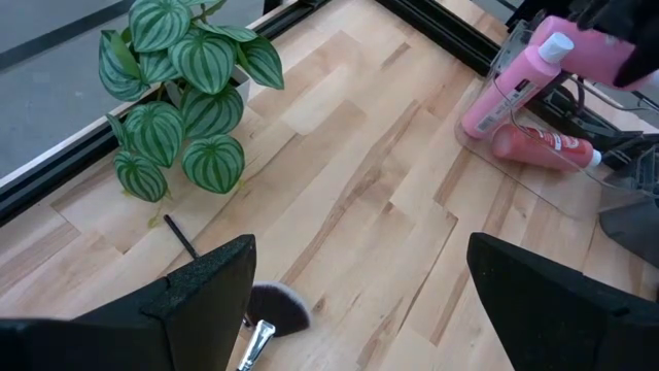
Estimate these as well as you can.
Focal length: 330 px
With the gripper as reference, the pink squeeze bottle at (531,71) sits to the right.
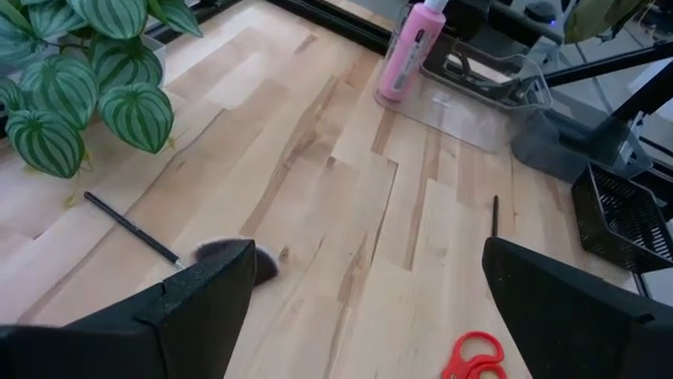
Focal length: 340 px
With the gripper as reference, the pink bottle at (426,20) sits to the right.
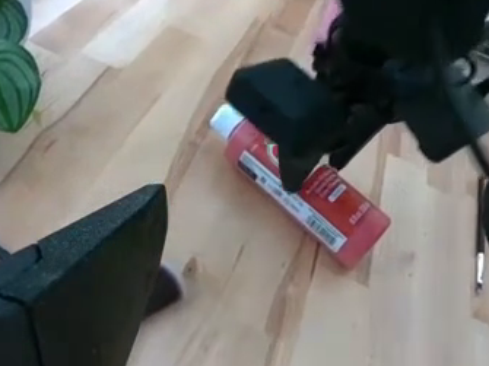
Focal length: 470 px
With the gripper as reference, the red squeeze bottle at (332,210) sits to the right.
